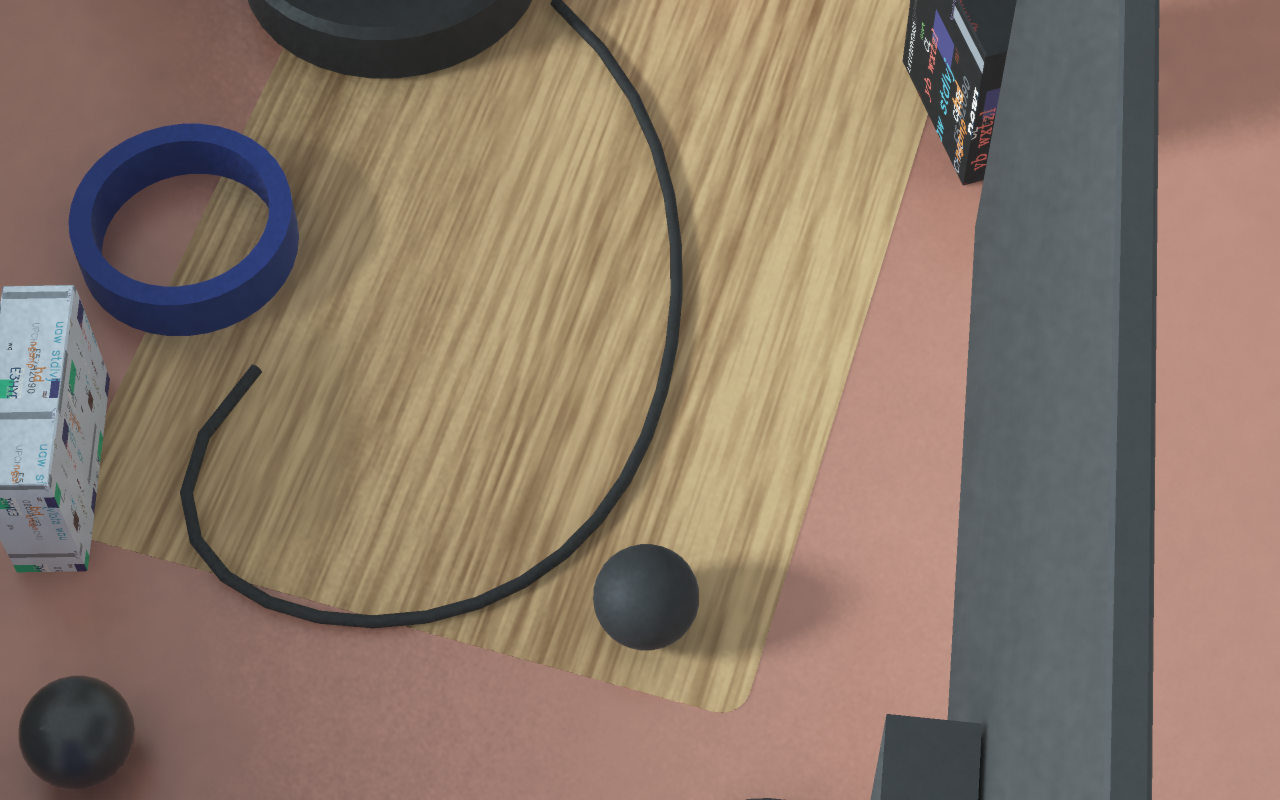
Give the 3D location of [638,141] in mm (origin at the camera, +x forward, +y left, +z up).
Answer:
(1088, 1, 115)

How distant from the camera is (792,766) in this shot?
3.064ft

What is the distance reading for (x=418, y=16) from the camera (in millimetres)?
1081

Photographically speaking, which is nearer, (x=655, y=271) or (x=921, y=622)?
(x=921, y=622)

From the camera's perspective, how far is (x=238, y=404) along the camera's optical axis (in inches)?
40.14

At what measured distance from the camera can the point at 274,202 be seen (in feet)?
3.42

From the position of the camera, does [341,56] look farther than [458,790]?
Yes

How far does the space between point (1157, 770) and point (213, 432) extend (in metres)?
0.40

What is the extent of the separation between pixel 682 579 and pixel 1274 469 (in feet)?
0.83

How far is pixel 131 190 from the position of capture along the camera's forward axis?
1072 mm

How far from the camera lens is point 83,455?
0.98m

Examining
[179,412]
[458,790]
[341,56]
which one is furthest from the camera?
[341,56]

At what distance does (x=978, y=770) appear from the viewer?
24.93 inches

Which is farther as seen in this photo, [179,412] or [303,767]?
[179,412]

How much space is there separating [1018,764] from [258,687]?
1.537ft

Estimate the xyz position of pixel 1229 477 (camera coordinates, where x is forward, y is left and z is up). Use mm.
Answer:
(997, -240, -32)

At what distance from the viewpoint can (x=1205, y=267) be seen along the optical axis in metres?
1.05

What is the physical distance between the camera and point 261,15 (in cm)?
110.9

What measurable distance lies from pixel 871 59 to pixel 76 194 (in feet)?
1.18

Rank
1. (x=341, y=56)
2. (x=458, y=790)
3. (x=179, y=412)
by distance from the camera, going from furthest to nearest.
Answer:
(x=341, y=56) → (x=179, y=412) → (x=458, y=790)

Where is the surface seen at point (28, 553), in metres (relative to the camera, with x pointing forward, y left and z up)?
(0.966, 0.242, -0.061)

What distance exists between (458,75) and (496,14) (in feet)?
0.11

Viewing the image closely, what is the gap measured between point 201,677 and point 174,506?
0.256ft
